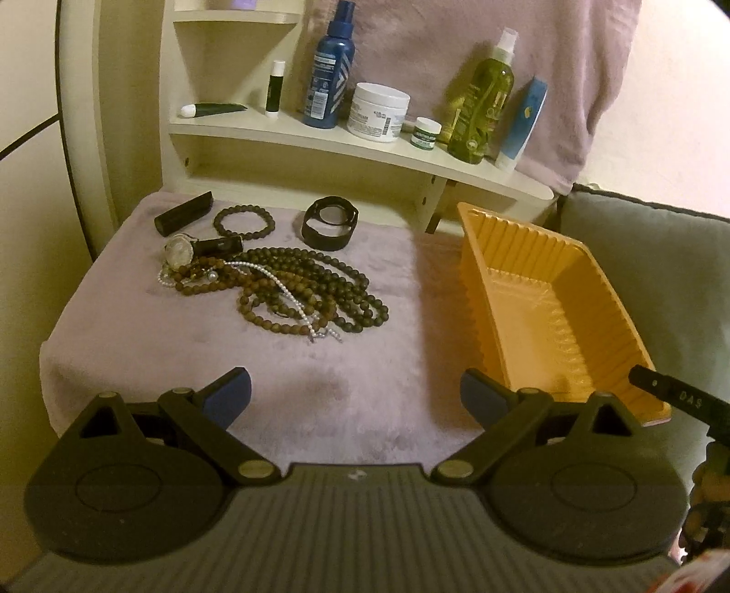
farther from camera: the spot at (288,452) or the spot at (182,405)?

The spot at (288,452).

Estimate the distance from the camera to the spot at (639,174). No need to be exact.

458 millimeters.

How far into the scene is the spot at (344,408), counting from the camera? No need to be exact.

239 millimeters.

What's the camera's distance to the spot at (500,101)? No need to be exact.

328 millimeters.

